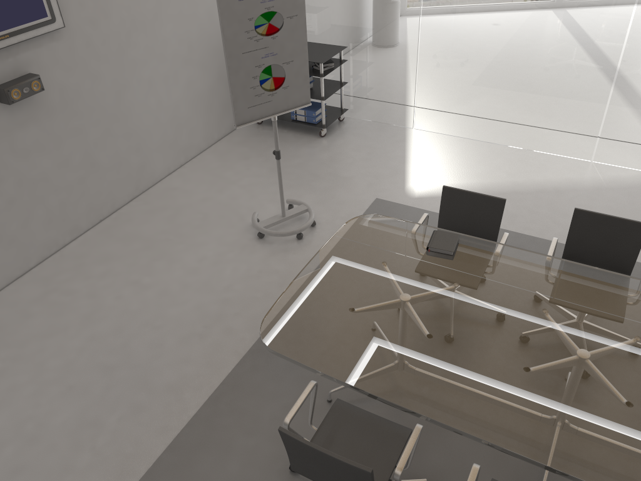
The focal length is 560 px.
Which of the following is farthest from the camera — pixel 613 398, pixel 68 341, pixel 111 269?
pixel 111 269

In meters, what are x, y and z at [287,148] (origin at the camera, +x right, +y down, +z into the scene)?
(-0.36, -1.00, 6.04)

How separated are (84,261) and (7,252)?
558 millimetres

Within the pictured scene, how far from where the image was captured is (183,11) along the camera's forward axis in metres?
5.26

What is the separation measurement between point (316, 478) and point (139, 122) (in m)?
3.83

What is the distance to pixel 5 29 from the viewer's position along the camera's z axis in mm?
3779

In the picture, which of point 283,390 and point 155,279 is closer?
point 283,390

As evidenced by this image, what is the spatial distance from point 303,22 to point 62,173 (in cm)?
230

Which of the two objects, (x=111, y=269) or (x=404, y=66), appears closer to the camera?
(x=111, y=269)

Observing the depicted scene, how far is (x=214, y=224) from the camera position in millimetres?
4917

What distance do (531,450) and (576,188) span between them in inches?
139

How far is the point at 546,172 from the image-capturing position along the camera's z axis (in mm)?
5389

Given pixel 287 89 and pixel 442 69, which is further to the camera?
pixel 442 69

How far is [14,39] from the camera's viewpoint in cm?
386

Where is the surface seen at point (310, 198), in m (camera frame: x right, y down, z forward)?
(-0.09, -0.39, 5.19)

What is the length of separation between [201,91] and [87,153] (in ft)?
5.03

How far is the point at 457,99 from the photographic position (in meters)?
5.84

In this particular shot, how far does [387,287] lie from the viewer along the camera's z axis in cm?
306

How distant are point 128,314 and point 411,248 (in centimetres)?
212

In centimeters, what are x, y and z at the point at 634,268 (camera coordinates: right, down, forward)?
(237, 22, 419)

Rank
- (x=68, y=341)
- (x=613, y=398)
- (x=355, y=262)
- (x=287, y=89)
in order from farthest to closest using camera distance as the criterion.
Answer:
1. (x=287, y=89)
2. (x=68, y=341)
3. (x=355, y=262)
4. (x=613, y=398)

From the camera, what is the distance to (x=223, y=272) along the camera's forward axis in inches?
172

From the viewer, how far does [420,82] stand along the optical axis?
19.5 feet
